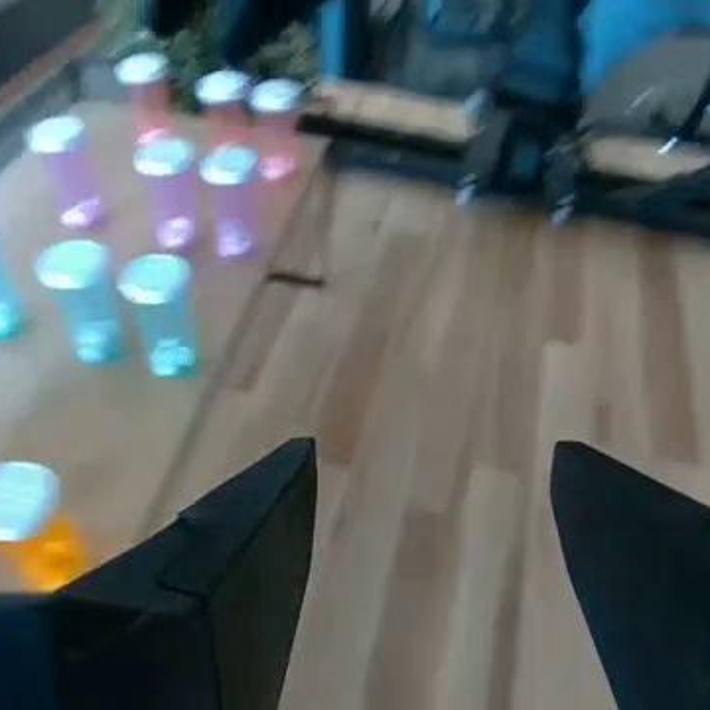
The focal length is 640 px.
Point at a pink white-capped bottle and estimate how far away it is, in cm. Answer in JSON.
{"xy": [58, 135], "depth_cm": 35.6}
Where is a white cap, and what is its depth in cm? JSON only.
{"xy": [10, 499], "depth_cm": 21.1}
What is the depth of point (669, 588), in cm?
7.1
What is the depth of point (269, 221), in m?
0.416
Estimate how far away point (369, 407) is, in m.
0.510
